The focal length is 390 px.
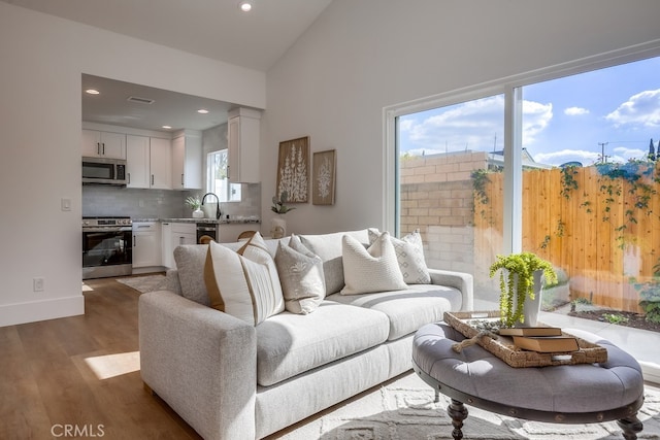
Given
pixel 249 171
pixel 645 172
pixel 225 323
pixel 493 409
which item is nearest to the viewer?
pixel 493 409

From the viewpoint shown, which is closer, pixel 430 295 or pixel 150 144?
pixel 430 295

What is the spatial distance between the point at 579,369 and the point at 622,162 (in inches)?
72.7

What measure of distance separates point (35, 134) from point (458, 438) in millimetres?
4290

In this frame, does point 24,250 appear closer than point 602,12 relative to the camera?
No

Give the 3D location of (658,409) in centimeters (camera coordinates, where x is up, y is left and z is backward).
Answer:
(-102, -176, -210)

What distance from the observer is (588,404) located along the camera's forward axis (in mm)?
1298

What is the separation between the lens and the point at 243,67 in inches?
205

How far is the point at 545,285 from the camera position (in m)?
2.94

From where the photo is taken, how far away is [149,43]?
14.3ft

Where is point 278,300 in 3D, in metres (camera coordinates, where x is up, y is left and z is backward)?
(-0.45, 0.28, -2.19)

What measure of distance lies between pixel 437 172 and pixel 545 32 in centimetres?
137

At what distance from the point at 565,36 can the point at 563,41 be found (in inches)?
1.4

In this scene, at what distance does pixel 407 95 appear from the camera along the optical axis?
3.77m

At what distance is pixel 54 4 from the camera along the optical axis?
12.0ft

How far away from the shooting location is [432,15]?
357 cm

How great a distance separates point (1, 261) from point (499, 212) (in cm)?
445

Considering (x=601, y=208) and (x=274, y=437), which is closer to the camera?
(x=274, y=437)

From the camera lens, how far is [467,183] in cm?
349

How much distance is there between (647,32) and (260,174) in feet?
14.3

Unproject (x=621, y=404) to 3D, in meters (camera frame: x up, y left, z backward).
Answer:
(-0.62, -0.99, -1.33)

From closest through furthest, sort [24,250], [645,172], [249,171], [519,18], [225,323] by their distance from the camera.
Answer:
[225,323], [645,172], [519,18], [24,250], [249,171]

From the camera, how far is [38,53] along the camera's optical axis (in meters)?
3.72
